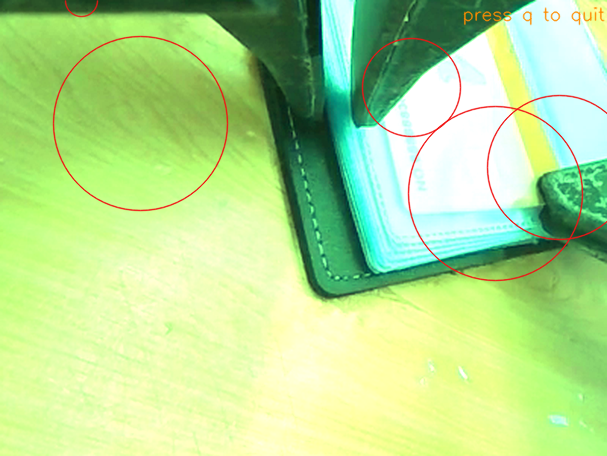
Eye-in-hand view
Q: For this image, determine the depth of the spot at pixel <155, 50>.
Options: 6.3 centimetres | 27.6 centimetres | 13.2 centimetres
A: 13.2 centimetres
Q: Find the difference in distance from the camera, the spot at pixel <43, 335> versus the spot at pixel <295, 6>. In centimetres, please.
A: 2.6 centimetres.
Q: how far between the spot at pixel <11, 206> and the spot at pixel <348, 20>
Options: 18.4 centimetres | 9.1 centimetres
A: 9.1 centimetres
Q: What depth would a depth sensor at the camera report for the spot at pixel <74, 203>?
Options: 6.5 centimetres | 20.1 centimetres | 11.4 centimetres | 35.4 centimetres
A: 11.4 centimetres
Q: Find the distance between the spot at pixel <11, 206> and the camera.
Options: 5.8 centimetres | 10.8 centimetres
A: 10.8 centimetres
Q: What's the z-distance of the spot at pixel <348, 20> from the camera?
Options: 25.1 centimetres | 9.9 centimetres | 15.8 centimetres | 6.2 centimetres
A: 15.8 centimetres
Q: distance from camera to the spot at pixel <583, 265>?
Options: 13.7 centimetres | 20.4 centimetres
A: 20.4 centimetres
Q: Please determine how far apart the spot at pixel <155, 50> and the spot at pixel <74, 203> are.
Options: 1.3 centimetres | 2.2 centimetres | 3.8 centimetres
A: 3.8 centimetres
